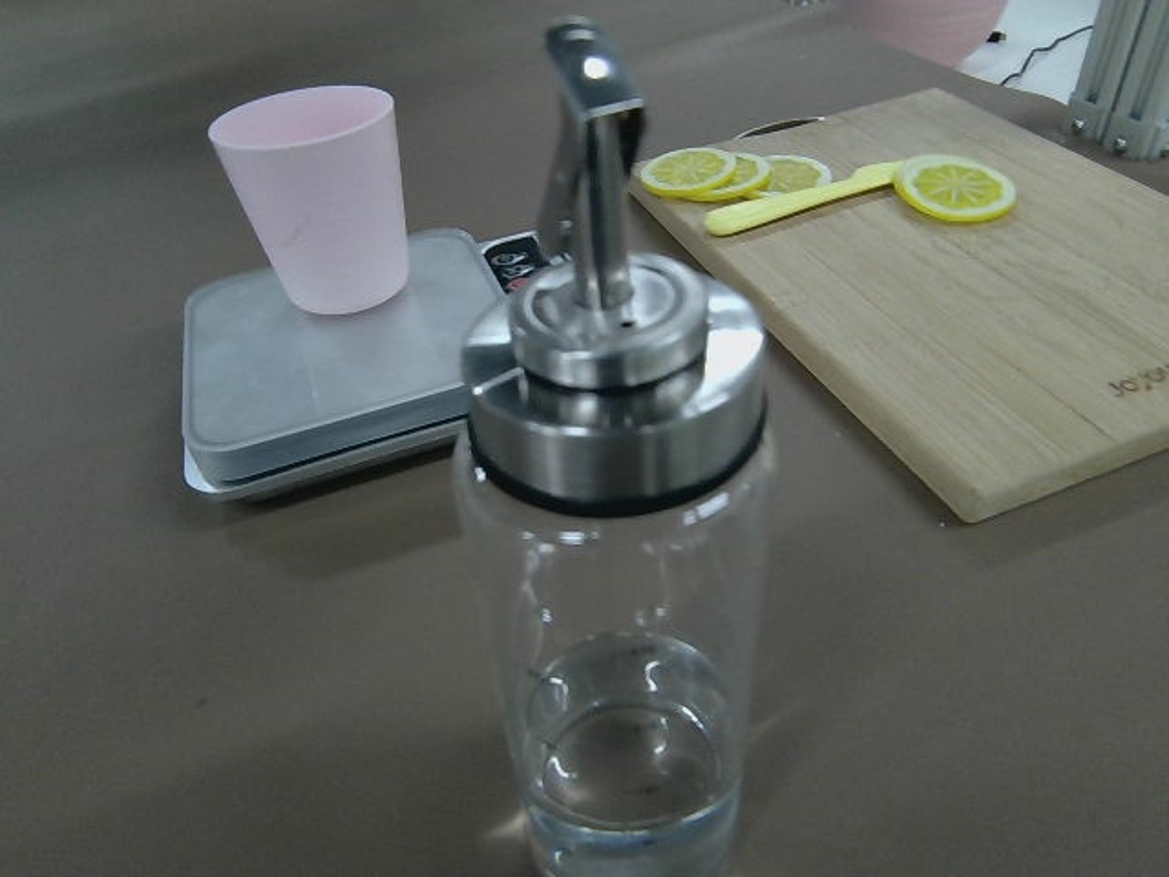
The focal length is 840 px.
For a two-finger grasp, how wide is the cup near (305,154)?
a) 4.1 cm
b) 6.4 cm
b)
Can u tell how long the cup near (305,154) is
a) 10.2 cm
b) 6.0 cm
a)
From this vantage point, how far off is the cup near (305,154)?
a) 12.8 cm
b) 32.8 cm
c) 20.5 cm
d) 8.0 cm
b)
